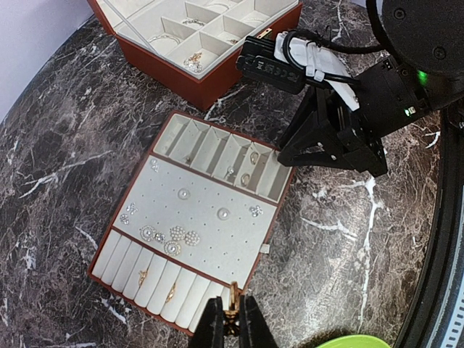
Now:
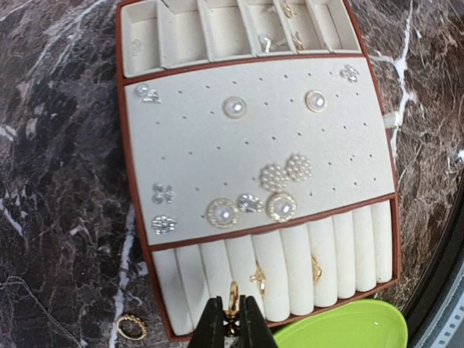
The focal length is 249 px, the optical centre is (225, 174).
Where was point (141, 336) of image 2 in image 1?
out of view
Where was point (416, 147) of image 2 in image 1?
[385, 238]
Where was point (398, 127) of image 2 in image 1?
[369, 229]
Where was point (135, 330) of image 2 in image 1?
out of view
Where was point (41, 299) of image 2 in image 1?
out of view
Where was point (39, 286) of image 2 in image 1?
out of view
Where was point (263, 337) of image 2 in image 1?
on the gripper
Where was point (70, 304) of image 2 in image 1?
out of view
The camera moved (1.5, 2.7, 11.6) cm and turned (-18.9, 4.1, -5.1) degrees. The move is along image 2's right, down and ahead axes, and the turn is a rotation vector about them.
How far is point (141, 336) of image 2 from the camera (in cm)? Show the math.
Match in image 1: out of view, so can't triangulate
Depth by eye ≈ 14.2 cm
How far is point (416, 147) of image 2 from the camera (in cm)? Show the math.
Match in image 1: (385, 238)
Lens distortion: too large to triangulate
Depth by eye ≈ 15.6 cm
